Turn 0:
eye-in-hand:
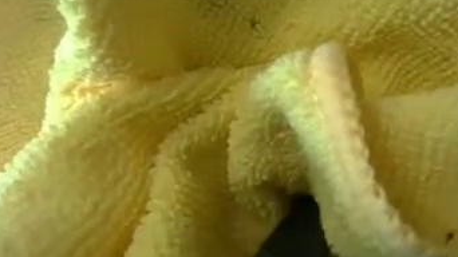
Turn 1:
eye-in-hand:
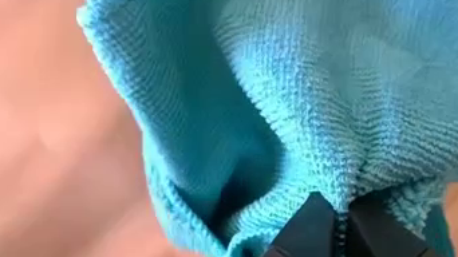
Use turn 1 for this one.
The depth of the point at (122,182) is 259 mm.
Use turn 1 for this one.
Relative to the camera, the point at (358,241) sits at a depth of 77 mm.
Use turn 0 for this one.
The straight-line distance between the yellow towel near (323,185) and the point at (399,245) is 17 mm.
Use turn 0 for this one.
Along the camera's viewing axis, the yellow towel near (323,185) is 73 mm out.
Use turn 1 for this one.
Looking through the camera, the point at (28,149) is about 262 mm away.
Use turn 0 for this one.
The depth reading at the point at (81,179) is 85 mm.
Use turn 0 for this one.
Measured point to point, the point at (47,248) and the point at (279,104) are 46 mm apart.
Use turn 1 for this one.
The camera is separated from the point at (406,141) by 94 mm.
